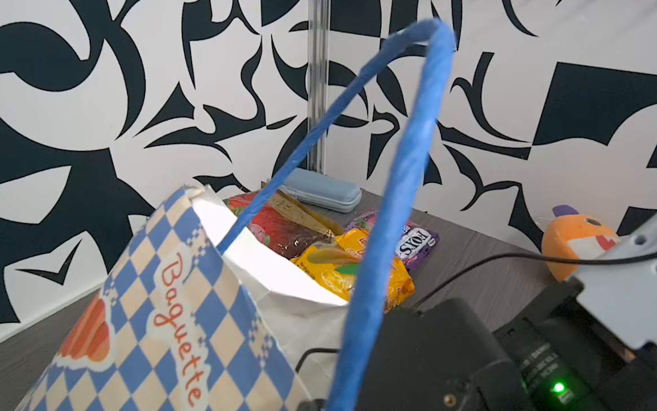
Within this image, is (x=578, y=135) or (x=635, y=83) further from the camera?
(x=578, y=135)

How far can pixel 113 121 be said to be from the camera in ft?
1.826

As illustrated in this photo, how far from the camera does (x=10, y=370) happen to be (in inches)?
17.38

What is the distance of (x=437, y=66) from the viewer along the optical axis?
0.219 feet

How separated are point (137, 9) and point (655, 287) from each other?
631 mm

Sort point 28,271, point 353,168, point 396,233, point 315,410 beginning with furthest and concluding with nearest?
point 353,168, point 28,271, point 315,410, point 396,233

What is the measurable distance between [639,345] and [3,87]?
61.6 centimetres

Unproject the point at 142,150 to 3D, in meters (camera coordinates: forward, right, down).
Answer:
(0.606, -0.298, -0.083)

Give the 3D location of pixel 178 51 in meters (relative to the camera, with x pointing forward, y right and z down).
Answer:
(0.611, -0.242, -0.232)

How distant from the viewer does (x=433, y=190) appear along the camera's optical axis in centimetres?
83.6

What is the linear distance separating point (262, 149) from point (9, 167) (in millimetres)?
453

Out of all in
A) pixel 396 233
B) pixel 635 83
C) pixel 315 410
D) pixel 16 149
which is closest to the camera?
pixel 396 233

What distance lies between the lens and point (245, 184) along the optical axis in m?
0.816

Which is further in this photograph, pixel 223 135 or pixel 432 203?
pixel 432 203

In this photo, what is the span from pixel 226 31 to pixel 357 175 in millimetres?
427

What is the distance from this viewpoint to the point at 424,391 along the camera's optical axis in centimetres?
14.8

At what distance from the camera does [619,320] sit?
0.181 meters

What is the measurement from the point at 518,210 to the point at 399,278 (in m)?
0.347

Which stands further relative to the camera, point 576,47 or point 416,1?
point 416,1

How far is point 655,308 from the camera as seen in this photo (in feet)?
0.567

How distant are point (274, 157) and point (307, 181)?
127mm

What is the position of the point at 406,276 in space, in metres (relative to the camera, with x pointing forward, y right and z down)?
(0.547, 0.111, 0.094)

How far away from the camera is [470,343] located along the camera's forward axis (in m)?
0.152
